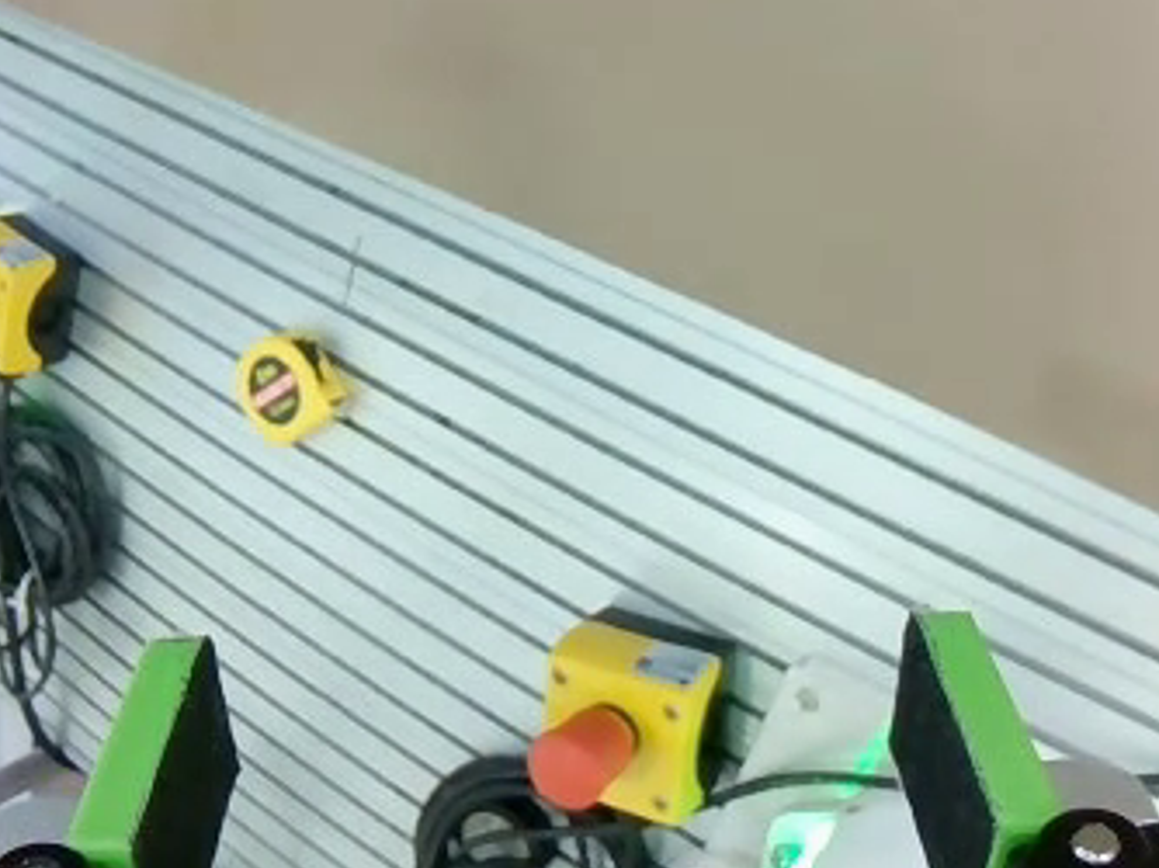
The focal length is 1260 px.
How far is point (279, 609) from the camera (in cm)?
74.5
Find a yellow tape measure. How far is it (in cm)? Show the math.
Location: (289, 387)
Endpoints: (261, 345), (315, 430)
Apparent span = √((315 − 261)² + (430 − 345)²) = 101 px
Real span ≈ 5.6 cm
Depth = focal length × real span / apparent span = 1260 × 5.6 / 101 = 69.9 cm
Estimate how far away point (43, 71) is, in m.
0.781
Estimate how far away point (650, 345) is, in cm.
57.8
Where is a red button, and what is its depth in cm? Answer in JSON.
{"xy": [577, 755], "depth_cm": 51.8}
